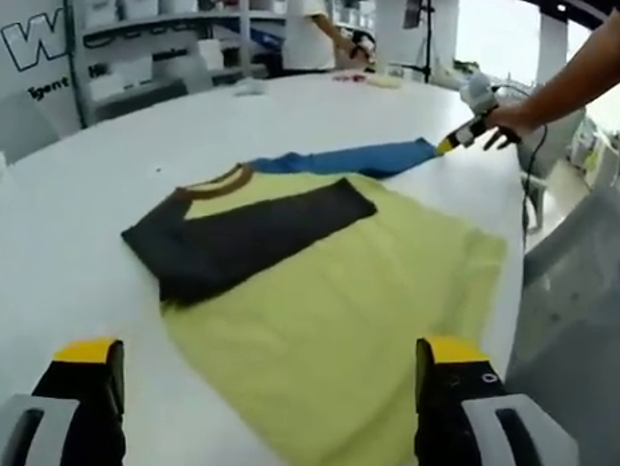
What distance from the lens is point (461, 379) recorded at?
0.251 ft

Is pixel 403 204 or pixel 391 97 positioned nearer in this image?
pixel 403 204

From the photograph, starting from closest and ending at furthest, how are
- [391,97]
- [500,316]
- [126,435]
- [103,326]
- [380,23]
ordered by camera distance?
[126,435]
[103,326]
[500,316]
[391,97]
[380,23]

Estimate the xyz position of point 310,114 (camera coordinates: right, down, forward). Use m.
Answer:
(0.006, -0.337, 0.767)

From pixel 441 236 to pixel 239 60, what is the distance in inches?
114.36

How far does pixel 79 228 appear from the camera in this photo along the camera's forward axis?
315 mm

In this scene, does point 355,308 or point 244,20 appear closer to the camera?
point 355,308

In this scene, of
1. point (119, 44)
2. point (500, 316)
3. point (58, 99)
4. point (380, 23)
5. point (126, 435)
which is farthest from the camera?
point (380, 23)

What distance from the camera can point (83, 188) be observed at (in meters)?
0.40

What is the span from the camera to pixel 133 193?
15.54 inches

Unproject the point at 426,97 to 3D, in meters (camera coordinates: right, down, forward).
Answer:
(0.587, -0.640, 1.189)

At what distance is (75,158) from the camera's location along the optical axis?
516mm

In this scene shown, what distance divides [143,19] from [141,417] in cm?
226.8

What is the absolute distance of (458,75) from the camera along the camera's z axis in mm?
2790

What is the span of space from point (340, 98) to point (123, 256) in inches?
36.64

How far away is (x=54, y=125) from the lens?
1.52 meters

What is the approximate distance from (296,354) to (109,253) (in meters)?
0.25

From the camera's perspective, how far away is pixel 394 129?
703 millimetres

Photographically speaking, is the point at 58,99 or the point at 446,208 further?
the point at 58,99

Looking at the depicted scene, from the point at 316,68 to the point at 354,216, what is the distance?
157.4 centimetres

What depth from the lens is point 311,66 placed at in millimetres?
1551

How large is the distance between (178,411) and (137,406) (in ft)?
0.12

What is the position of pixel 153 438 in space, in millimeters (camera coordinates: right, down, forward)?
(-106, 155, 144)
